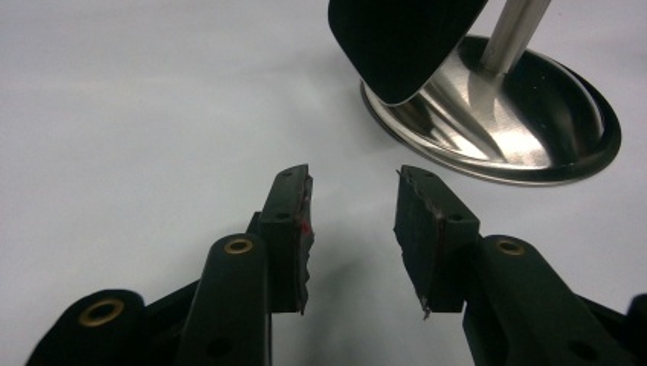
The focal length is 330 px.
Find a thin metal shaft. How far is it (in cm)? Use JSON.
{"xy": [504, 55], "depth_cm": 19.3}
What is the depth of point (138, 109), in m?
0.182
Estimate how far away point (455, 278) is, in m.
0.074
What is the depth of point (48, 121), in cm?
17.3
